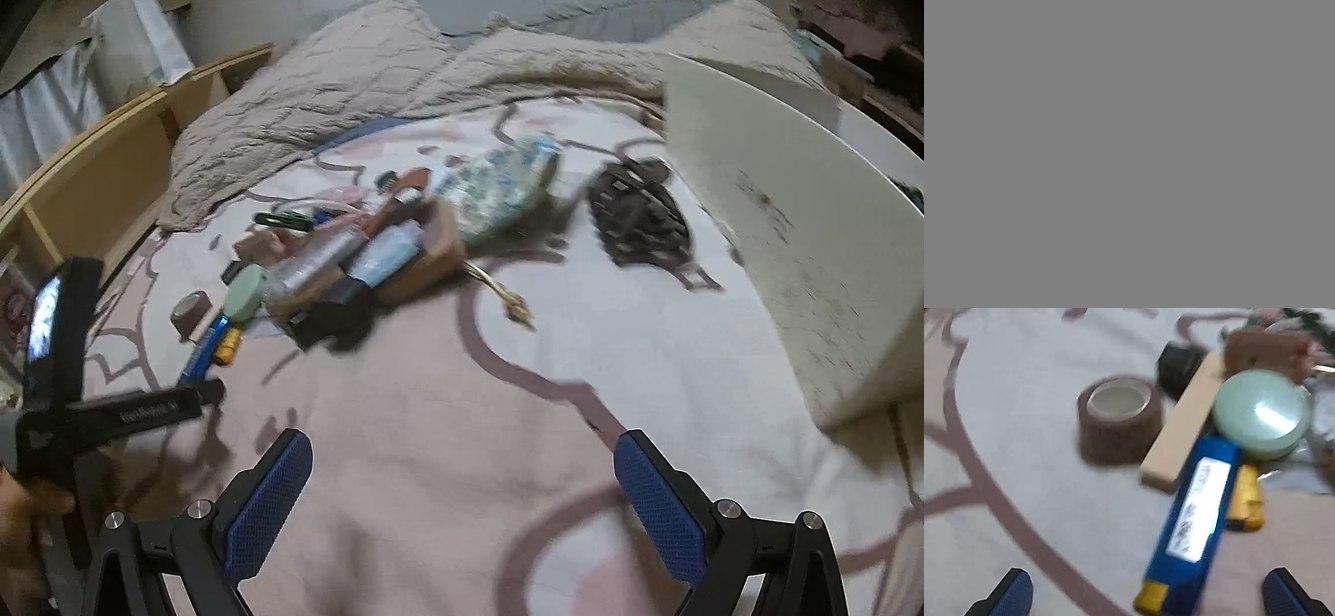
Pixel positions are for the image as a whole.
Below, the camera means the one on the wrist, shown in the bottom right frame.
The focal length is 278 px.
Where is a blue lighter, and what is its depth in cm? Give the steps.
Position in the image: (1189, 530)
Edge pixels: (1166, 520), (1220, 539)
Apparent span = √((1220 - 1166)² + (539 - 520)²) = 57 px
Physical span ≈ 2.3 cm
Distance = focal length · physical span / apparent span = 278 · 2.3 / 57 = 11.2 cm
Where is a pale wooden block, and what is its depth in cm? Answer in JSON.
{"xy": [1184, 426], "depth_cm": 13.2}
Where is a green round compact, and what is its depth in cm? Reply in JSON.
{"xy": [1262, 412], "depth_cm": 12.3}
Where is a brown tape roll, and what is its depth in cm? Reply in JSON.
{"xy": [1120, 417], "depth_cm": 11.7}
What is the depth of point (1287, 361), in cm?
13.0
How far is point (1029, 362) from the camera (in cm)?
17.1
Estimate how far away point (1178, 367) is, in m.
0.15
